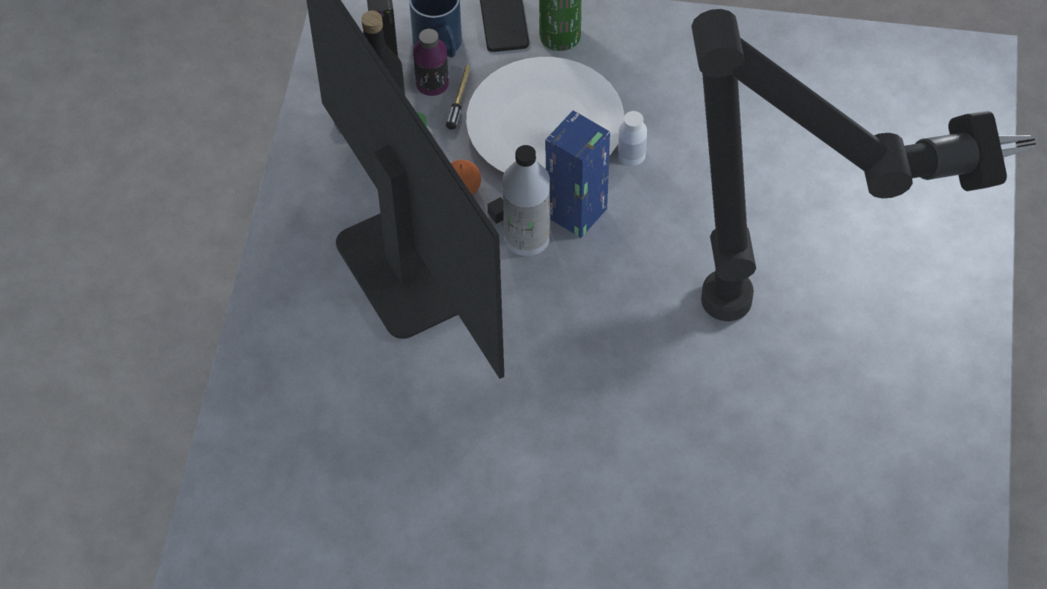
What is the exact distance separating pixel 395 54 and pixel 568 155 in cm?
32.0

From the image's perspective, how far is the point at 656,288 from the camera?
306.7cm

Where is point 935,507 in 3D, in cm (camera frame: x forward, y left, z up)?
(286.1, -58.0, -30.0)

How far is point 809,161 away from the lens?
319.4cm

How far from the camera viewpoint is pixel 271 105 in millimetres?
4287

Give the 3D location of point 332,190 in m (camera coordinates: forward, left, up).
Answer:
(3.174, 0.298, 0.162)

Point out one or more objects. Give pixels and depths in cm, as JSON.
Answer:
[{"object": "box", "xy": [577, 173], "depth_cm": 298.7}, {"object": "bottle", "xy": [431, 63], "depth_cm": 320.8}]

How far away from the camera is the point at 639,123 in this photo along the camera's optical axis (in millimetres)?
3123

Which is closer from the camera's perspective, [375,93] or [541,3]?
[375,93]

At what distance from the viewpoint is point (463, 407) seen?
9.707 feet

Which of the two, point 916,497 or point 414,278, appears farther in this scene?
point 414,278

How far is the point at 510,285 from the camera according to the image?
3.073 metres

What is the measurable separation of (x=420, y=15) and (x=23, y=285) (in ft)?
4.048

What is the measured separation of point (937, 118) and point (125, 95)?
1848 mm

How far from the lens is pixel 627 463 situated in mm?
2905

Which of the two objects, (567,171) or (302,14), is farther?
(302,14)

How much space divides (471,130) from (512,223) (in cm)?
23.5

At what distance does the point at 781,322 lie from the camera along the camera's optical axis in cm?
303.2
